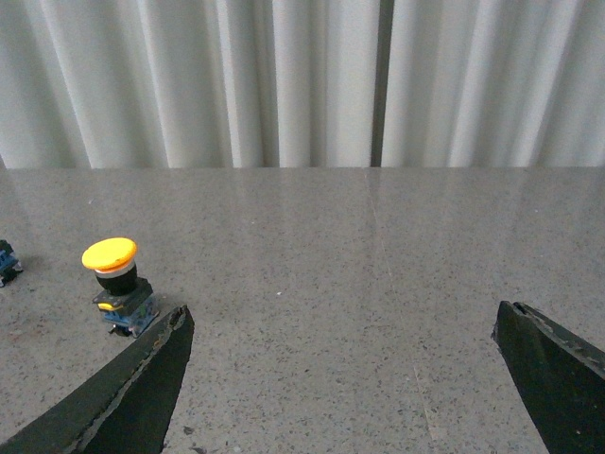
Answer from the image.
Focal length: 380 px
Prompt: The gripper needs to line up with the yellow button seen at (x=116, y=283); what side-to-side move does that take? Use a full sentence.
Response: The TCP must translate sideways to align with the yellow button seen at (x=116, y=283), by 153 millimetres left.

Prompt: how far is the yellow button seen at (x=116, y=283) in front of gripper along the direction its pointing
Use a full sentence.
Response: Counting only the direction the gripper points, the yellow button seen at (x=116, y=283) is ahead of the jaw tips by 154 millimetres.

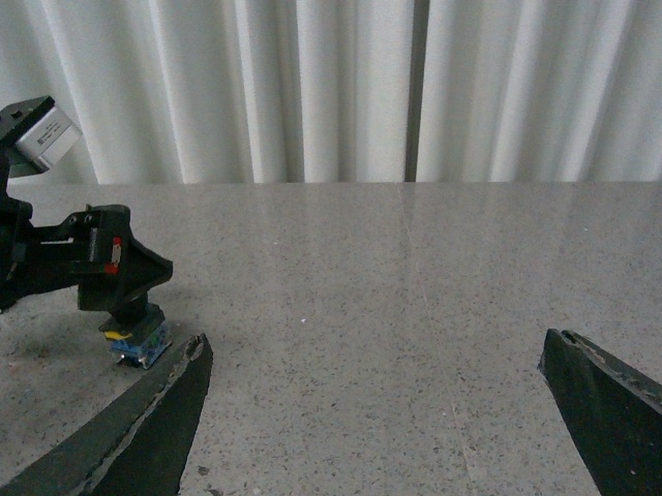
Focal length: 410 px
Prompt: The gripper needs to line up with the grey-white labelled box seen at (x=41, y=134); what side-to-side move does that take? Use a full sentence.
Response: The TCP must translate sideways to align with the grey-white labelled box seen at (x=41, y=134), by 176 millimetres left.

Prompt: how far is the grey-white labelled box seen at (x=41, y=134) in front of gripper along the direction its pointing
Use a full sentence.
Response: Counting only the direction the gripper points, the grey-white labelled box seen at (x=41, y=134) is ahead of the jaw tips by 162 millimetres.

